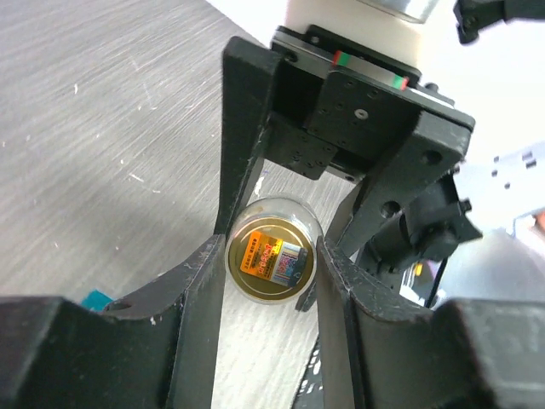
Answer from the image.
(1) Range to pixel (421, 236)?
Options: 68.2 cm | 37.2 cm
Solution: 37.2 cm
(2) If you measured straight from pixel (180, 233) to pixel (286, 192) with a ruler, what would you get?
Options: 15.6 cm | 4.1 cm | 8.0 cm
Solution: 15.6 cm
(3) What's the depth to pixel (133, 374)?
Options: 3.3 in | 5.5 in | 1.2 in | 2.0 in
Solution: 1.2 in
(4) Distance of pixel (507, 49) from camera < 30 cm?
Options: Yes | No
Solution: No
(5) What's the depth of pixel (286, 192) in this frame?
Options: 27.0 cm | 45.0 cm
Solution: 45.0 cm
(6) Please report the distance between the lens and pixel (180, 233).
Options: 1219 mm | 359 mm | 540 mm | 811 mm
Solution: 359 mm
